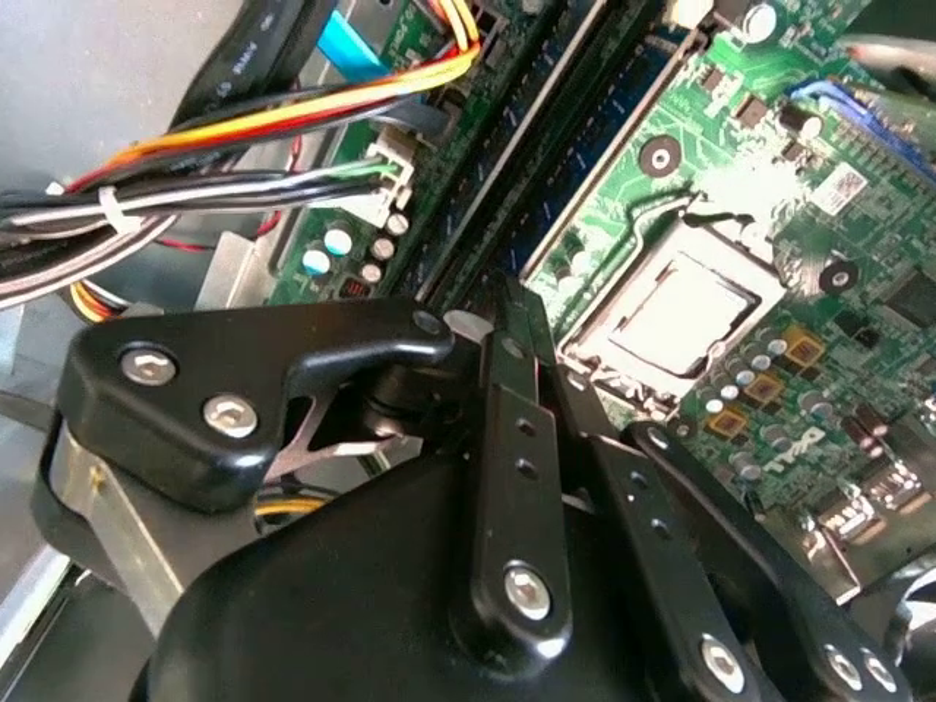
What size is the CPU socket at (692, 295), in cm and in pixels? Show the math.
Actual size ≈ 5.8 cm
Opposite edges: (609, 377), (740, 249)
Apparent size = √((740 - 609)² + (377 - 249)²) = 183 px
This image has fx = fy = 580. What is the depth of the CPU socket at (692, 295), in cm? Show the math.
Depth = focal length × actual size / apparent size = 580 × 5.8 / 183 = 18.4 cm
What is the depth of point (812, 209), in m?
0.171
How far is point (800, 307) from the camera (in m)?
0.189
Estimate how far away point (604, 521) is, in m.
0.091
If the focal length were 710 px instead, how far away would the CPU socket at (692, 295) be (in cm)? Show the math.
Depth = focal length × actual size / apparent size = 710 × 5.8 / 183 = 22.5 cm
